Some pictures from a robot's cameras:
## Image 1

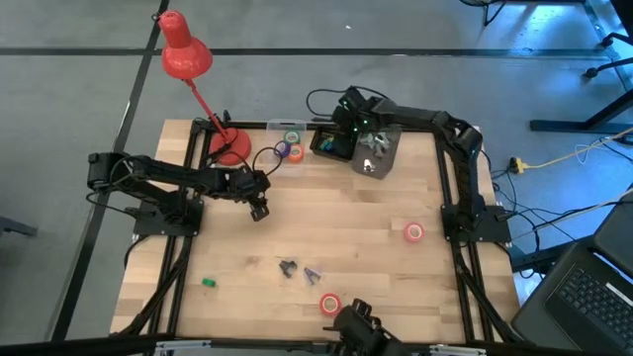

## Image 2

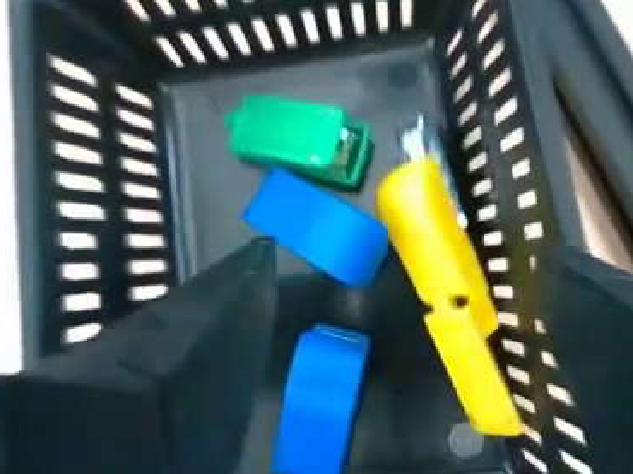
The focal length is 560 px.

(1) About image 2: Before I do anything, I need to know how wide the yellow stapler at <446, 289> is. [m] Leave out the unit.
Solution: 0.017
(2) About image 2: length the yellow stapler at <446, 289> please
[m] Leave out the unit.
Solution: 0.074
